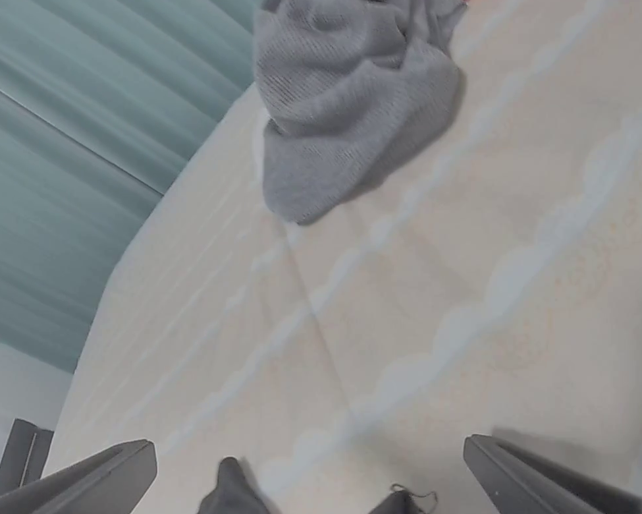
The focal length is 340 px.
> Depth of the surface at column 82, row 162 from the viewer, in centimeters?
about 125.1 cm
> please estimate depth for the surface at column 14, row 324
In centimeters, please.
about 165.4 cm
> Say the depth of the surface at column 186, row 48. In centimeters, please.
about 113.6 cm
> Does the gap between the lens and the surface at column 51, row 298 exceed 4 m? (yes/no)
no
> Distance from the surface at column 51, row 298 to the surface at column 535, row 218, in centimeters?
about 223.1 cm
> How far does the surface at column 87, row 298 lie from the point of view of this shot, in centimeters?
about 165.8 cm
